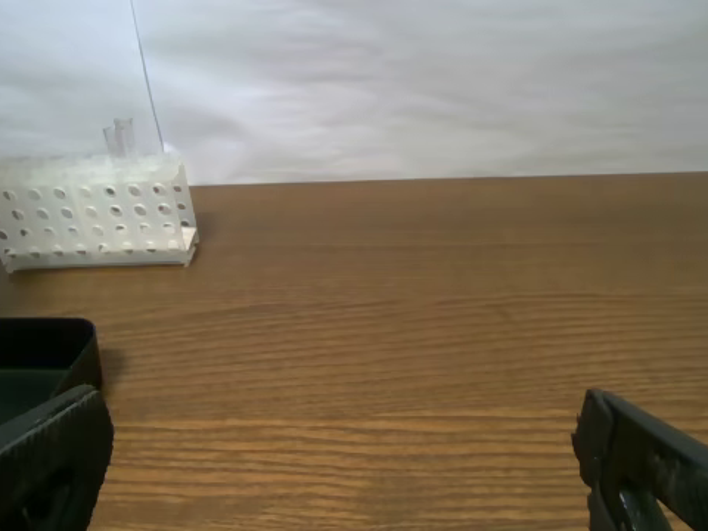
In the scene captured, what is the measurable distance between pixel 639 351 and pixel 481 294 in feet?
0.404

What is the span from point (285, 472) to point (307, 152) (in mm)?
422

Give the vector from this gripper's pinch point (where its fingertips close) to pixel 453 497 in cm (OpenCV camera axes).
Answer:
(5.5, 9.5, 16.1)

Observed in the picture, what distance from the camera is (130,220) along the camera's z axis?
17.27 inches

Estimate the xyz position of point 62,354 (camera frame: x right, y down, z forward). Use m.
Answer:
(-0.204, 0.063, 0.330)

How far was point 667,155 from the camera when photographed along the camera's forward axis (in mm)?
620

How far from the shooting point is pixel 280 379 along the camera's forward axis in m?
0.332

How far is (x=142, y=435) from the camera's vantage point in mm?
292

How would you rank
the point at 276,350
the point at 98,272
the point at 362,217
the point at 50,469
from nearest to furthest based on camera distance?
the point at 50,469 → the point at 276,350 → the point at 98,272 → the point at 362,217

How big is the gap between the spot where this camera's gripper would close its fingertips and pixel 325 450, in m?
0.203

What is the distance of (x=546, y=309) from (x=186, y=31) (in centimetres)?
47.1

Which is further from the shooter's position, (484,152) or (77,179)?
(484,152)

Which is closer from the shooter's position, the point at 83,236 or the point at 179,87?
the point at 83,236

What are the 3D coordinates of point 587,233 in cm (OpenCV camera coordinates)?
(24.1, -3.3, 50.0)

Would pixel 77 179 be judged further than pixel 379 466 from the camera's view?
Yes

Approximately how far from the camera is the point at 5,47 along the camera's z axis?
52.6 centimetres

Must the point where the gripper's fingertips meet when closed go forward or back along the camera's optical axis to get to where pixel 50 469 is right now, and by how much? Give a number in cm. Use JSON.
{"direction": "back", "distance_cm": 2.2}

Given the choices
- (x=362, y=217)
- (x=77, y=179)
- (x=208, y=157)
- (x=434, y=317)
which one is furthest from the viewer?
(x=208, y=157)

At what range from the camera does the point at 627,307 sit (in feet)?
1.305

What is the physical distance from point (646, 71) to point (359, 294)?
0.442 metres

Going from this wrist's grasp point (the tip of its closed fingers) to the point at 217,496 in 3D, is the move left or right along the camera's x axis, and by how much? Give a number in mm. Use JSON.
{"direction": "left", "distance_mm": 73}

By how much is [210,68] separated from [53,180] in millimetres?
224

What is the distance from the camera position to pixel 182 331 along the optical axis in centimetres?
37.7

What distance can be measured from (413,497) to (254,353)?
0.156m

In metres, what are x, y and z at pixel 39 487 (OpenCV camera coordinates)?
(-0.049, 0.035, 0.073)

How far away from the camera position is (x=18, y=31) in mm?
518

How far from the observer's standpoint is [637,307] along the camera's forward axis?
398 mm
